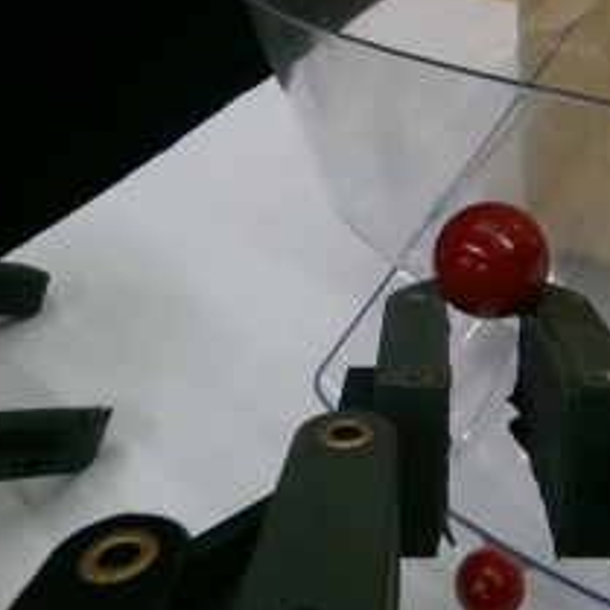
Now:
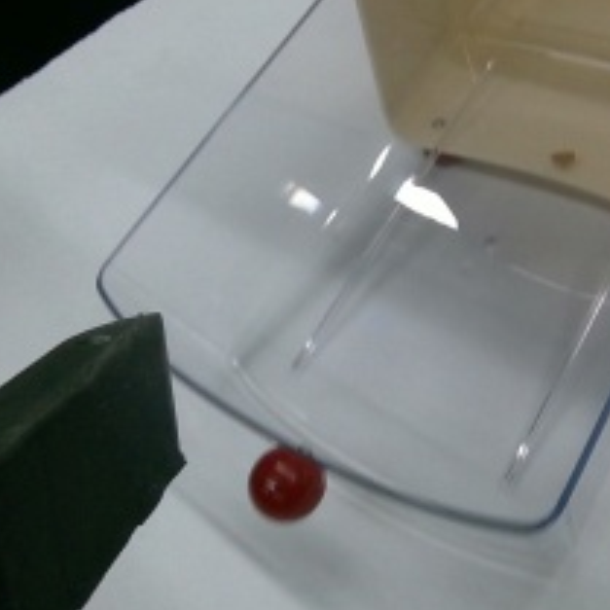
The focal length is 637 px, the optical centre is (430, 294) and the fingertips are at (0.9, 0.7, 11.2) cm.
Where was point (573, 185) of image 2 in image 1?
out of view
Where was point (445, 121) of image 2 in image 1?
[581, 225]
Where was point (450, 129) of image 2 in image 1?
[589, 234]
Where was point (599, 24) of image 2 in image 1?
out of view
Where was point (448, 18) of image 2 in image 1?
[585, 129]
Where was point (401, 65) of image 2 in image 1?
[545, 171]
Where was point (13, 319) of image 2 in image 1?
[171, 391]
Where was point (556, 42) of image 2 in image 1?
out of view
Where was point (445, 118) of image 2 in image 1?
[581, 222]
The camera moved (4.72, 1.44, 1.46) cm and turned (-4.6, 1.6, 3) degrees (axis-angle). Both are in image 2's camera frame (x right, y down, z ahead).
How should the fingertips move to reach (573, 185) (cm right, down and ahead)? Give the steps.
In image 1: out of view, so can't triangulate
Depth by eye ≈ 21.8 cm
Right of the camera = (x − centre x) × depth ÷ focal length = (573 − 430) × 21.8 ÷ 637 = 4.9 cm
Down from the camera = (y − centre y) × depth ÷ focal length = (185 − 294) × 21.8 ÷ 637 = -3.7 cm
From the fingertips = (right, down, depth) − fingertips = (4.9, -3.7, 21.8) − (0.9, 0.7, 11.2) = (4.0, -4.4, 10.6) cm
Would the fingertips close on that exact spot? no
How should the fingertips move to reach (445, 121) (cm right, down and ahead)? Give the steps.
In image 1: (581, 225)
Lens distortion: small
Without the rotation = (581, 225) rotated by (4.6, -1.6, -3) degrees = (559, 166)
Parallax in x = 559 − 445 = 114 px
Pixels from centre = 559 − 430 = 129 px
Depth = (focal length × move right − pixels from centre × move ahead) ÷ parallax = (637 × 4.72 − 129 × 1.46) ÷ 114 = (3006.64 − 188.34) ÷ 114 = 2818.3 ÷ 114 = 24.7 cm
Right of the camera = (x − centre x) × depth ÷ focal length = (445 − 430) × 24.7 ÷ 637 = 0.6 cm
Down from the camera = (y − centre y) × depth ÷ focal length = (121 − 294) × 24.7 ÷ 637 = -6.7 cm
From the fingertips = (right, down, depth) − fingertips = (0.6, -6.7, 24.7) − (0.9, 0.7, 11.2) = (-0.3, -7.4, 13.5) cm
Would the fingertips close on that exact spot? no
